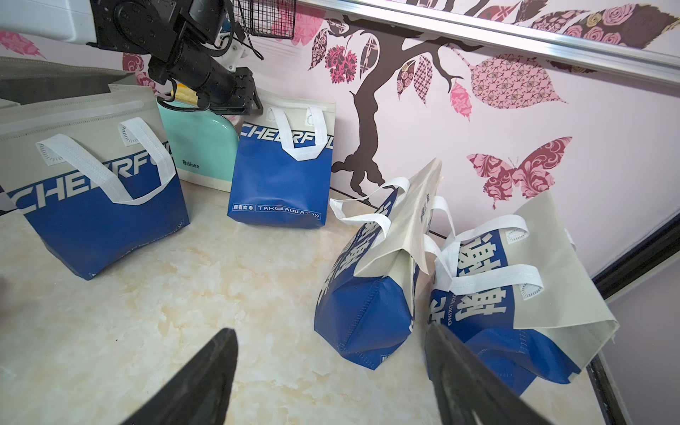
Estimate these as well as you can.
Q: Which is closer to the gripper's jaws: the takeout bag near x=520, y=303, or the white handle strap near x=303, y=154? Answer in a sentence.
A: Considering the takeout bag near x=520, y=303 and the white handle strap near x=303, y=154, the one nearest the gripper tips turns out to be the takeout bag.
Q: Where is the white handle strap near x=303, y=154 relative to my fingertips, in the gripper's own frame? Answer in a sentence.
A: In the end effector's own frame, reaching the white handle strap near x=303, y=154 takes a move of 6.2 cm left, 4.4 cm down and 41.6 cm forward.
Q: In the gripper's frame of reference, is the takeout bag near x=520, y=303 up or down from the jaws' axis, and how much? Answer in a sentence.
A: The TCP, moving up or down in the end effector's frame to center on the takeout bag near x=520, y=303, needs to go 12.5 cm down.
